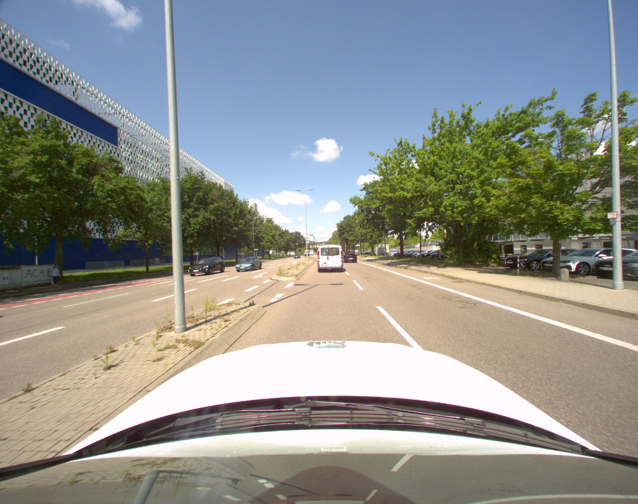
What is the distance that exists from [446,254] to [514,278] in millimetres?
9539

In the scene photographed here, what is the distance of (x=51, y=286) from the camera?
17881mm

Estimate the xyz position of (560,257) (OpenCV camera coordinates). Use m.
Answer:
(12.71, 0.35, 12.82)

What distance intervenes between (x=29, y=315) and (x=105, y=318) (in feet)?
11.9

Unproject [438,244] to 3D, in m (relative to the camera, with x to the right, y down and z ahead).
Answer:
(10.34, -0.60, 21.57)

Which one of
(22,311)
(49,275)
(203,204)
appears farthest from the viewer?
(203,204)

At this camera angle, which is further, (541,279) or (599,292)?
(541,279)

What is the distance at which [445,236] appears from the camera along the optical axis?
68.4 feet

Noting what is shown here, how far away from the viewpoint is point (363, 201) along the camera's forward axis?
31.5 meters

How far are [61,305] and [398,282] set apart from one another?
1411 centimetres

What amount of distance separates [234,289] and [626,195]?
15.8 metres

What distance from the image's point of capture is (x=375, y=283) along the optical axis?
1120 centimetres

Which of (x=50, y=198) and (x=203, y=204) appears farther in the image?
(x=203, y=204)

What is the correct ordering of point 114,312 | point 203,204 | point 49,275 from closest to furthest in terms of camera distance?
point 114,312
point 49,275
point 203,204

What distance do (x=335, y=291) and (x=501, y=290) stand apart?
618cm

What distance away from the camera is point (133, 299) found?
32.2 ft

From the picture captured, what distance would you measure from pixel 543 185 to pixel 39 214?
2901cm

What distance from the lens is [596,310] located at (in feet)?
19.0

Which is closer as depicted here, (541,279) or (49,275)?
(541,279)

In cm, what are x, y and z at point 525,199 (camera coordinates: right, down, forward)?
(1026, -253, 1211)

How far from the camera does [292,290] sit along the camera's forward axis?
9.52 m

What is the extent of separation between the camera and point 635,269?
960 centimetres

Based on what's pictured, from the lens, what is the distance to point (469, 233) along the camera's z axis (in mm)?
20190
